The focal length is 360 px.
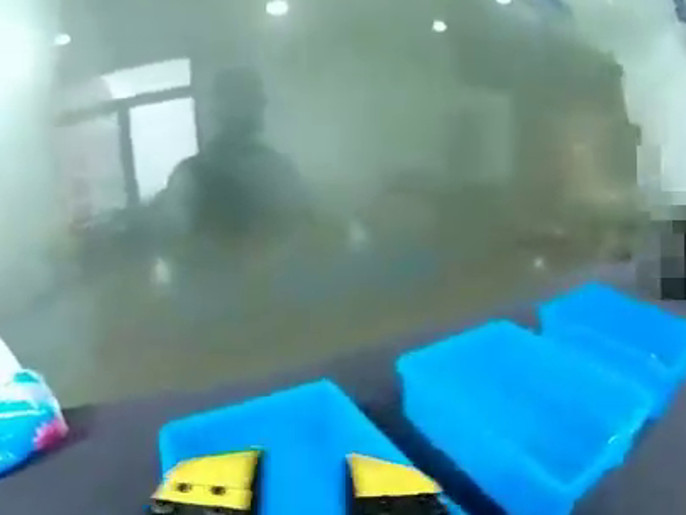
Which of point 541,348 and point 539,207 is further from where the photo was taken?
point 539,207

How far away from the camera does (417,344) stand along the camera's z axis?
38.0 centimetres

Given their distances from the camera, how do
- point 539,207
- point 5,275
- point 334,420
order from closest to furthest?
point 334,420
point 5,275
point 539,207

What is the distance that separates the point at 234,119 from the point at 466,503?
0.355 m

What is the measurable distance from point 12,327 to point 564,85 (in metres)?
0.842

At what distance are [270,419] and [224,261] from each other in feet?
0.570

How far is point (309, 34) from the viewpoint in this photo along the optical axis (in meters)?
0.319

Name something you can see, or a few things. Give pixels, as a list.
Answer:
- frosted glass wall (315,129)

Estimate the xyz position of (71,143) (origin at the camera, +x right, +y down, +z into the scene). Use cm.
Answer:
(-24.2, -11.5, 24.9)

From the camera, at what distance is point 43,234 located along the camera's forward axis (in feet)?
0.823

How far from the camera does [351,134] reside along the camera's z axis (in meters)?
0.358

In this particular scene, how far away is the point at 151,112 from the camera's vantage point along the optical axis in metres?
0.276

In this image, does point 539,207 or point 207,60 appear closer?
point 207,60

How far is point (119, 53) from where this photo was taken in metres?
0.249

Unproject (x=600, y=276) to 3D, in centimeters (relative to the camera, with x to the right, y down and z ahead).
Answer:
(46.8, 1.9, 52.9)

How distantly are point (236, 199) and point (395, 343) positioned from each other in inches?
8.95

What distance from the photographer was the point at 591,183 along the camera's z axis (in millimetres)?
551

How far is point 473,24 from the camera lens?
0.393 meters
